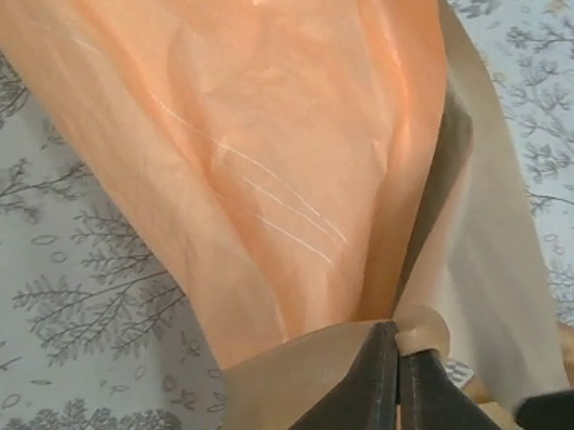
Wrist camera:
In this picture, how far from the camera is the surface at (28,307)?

Its depth is about 348 mm.

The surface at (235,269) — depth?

It's about 271 mm away.

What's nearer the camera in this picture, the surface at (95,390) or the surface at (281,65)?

Closer: the surface at (281,65)

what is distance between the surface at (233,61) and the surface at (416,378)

Looks like 216 mm.

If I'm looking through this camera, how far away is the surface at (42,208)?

361 mm or so.

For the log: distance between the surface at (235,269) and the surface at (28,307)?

Straight line: 134 mm.

